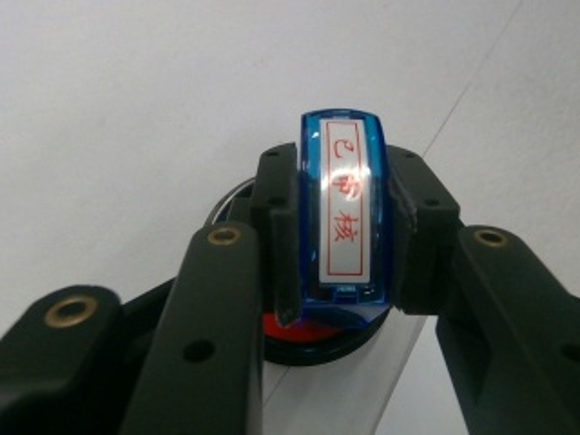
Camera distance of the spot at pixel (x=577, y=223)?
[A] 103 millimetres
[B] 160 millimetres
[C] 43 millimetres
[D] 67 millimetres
B
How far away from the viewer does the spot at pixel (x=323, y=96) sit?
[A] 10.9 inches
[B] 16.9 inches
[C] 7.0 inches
C
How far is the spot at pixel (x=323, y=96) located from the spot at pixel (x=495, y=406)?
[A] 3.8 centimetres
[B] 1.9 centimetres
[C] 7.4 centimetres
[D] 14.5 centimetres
D
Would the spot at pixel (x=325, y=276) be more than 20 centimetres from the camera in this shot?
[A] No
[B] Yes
A
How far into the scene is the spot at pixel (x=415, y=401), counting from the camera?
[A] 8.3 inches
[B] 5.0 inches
B
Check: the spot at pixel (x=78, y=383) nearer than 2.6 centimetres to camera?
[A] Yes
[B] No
B
